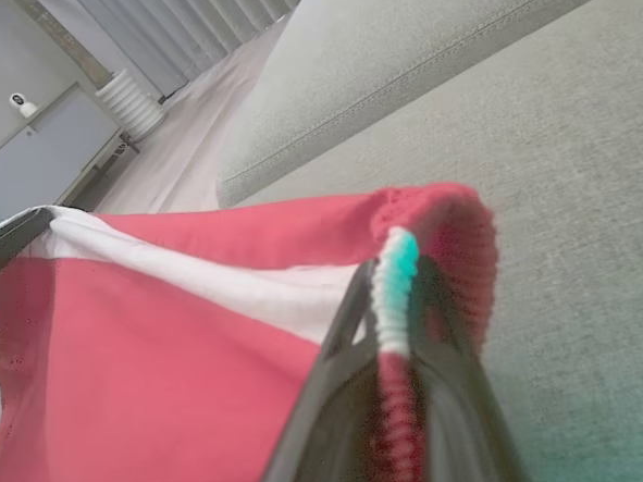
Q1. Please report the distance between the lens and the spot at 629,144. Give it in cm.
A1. 17.1

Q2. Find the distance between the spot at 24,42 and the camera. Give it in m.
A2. 3.310

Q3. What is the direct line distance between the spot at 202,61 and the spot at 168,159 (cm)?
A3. 166.9

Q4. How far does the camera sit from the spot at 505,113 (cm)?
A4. 24.0

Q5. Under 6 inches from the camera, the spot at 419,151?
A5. No.

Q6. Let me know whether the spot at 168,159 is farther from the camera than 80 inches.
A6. Yes.

